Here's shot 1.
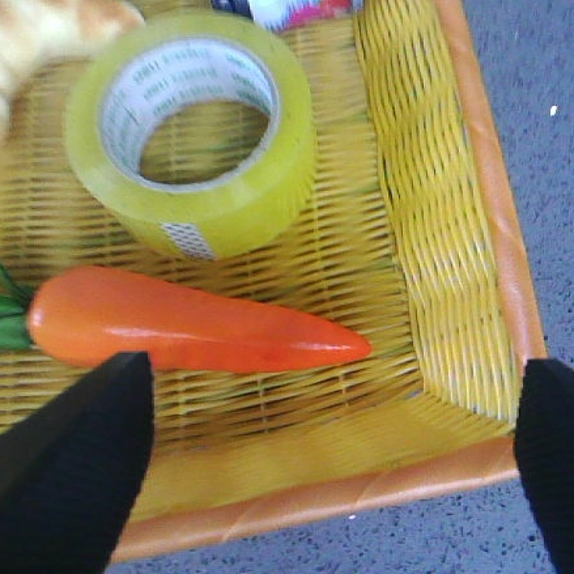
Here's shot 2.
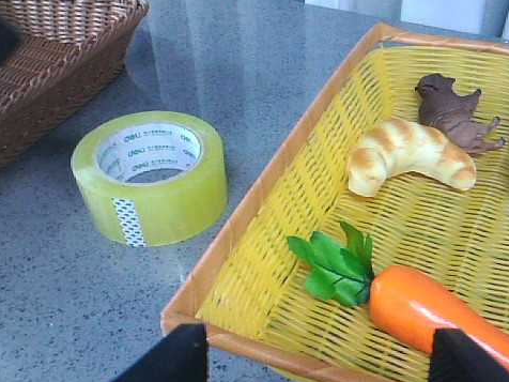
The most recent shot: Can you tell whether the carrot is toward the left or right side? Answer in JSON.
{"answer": "right"}
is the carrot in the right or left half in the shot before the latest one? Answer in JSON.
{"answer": "left"}
